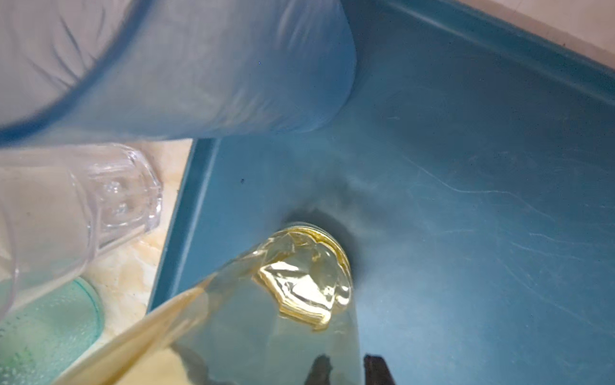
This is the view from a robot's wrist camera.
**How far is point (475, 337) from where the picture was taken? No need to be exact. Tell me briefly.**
17cm, roughly.

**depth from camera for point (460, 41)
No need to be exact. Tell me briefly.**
16cm or so.

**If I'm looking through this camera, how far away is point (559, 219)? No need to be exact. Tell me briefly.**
15cm, roughly.

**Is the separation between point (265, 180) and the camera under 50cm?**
yes

